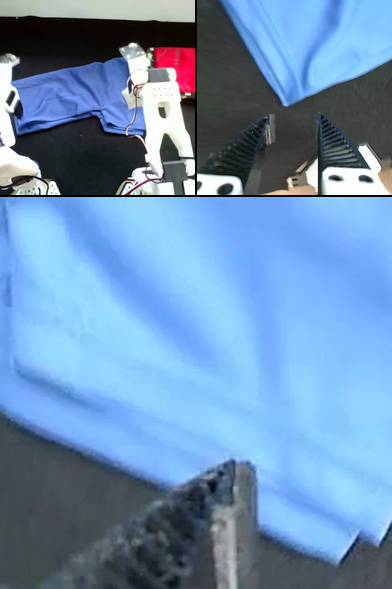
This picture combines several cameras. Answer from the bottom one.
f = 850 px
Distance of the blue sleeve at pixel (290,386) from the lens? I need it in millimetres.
220 millimetres from the camera.
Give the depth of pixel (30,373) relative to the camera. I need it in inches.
Looks like 8.9 inches.
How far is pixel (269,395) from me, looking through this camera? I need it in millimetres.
About 222 millimetres.
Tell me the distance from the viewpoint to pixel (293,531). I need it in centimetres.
23.3 centimetres, roughly.
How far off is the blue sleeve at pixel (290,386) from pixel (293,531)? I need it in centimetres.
They're about 4.2 centimetres apart.
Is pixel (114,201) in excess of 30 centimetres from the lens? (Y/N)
N.
